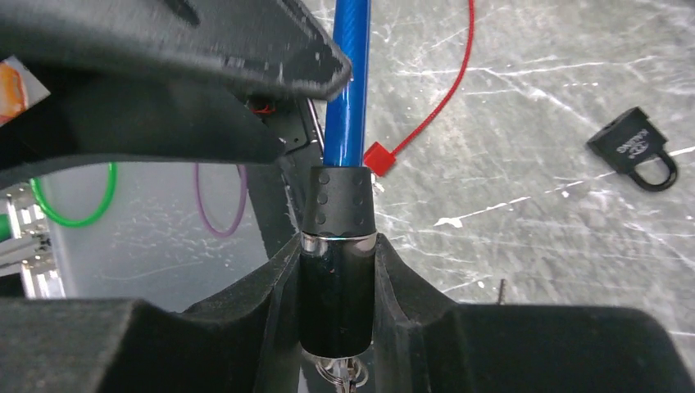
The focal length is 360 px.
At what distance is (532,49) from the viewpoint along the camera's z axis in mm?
414

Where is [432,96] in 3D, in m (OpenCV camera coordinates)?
(0.098, -0.123, 0.442)

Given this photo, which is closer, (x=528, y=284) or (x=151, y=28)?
(x=151, y=28)

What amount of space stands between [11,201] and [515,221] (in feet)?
2.71

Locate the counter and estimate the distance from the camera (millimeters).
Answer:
(533, 246), 414 millimeters

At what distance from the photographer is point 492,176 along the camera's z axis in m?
0.42

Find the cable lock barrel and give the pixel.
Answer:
(338, 213)

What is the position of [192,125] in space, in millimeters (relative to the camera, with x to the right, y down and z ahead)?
(-66, -28, 145)

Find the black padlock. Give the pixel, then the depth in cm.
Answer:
(635, 151), 36.6 cm

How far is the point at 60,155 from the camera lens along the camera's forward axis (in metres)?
0.13

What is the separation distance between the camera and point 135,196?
0.55 meters

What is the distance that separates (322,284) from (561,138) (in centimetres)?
40.0

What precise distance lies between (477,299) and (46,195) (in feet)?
2.31

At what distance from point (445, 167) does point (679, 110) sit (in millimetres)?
252

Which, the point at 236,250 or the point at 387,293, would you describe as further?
the point at 236,250

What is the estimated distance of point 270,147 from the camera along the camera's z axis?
0.16 meters

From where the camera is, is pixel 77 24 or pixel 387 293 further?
pixel 387 293

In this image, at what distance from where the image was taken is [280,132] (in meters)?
0.48

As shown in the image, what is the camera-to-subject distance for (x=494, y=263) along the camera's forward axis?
424mm

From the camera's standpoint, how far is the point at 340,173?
0.355ft
